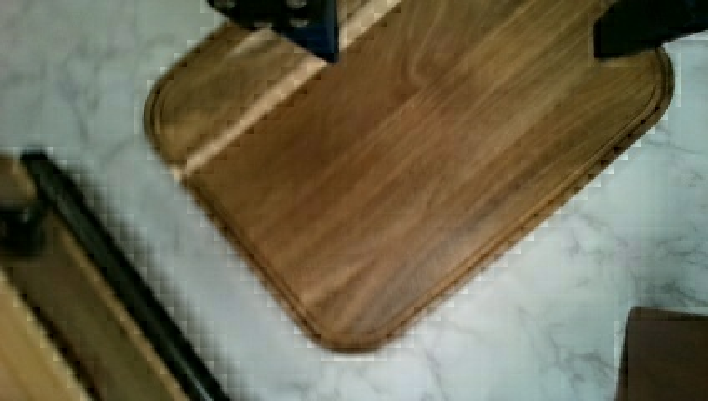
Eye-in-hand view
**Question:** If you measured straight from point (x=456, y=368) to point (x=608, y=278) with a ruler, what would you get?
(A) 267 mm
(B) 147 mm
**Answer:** B

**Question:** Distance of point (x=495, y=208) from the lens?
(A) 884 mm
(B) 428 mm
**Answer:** B

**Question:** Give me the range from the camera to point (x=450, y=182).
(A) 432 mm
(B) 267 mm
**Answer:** A

